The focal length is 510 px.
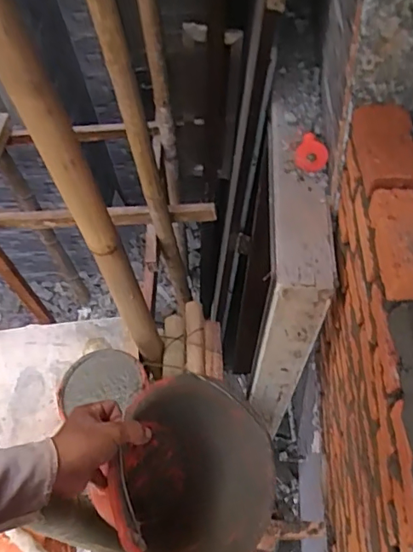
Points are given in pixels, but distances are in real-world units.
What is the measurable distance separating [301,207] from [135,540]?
0.928 metres

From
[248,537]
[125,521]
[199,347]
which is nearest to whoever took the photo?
[125,521]

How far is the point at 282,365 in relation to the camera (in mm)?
1453

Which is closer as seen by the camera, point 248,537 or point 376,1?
point 248,537

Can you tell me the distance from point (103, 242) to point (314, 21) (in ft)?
3.110

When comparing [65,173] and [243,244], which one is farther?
[243,244]

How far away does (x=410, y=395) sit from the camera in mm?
701

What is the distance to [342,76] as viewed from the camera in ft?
3.406

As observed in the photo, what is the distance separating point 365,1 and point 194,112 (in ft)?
5.137

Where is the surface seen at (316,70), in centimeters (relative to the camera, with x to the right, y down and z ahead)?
(31.6, -57.4, 149.4)

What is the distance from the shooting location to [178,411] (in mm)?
743

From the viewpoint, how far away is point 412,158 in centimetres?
91.5

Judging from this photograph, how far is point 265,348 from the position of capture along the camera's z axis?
1.377m

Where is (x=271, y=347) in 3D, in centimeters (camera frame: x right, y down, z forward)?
(17.9, 19.8, 137.0)

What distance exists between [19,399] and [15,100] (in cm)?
104.2

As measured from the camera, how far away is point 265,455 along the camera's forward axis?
26.66 inches

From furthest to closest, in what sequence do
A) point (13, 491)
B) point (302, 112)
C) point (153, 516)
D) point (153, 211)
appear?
point (153, 211) > point (302, 112) > point (153, 516) > point (13, 491)

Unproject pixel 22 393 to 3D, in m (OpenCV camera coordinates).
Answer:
(-0.590, 0.385, 1.673)

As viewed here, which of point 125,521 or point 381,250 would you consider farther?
point 381,250

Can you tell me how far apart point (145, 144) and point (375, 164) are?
0.923 meters

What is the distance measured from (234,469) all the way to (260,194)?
51.07 inches

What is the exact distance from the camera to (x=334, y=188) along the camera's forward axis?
48.94 inches

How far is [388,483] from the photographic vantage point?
2.569 ft
